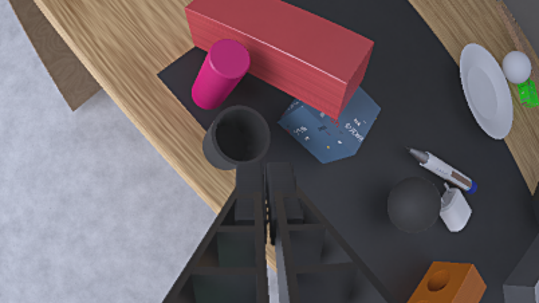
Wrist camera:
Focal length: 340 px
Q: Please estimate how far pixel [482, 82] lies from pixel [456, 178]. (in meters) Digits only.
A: 0.189
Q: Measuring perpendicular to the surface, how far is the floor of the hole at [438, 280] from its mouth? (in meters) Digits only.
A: 0.025
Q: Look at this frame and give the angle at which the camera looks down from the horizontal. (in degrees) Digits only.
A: 66
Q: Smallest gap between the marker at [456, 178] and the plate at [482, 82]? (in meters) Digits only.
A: 0.077
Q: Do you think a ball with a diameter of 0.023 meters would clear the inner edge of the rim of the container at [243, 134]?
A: Yes
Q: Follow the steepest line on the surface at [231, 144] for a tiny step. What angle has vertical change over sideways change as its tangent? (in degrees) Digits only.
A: 0
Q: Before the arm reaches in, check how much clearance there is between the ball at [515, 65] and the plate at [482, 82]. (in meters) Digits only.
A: 0.013
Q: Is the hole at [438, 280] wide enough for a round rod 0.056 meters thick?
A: No
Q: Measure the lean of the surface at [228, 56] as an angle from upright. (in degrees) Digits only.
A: 90
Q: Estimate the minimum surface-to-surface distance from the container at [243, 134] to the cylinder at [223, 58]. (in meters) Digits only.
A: 0.012
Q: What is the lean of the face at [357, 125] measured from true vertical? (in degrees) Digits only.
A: 90
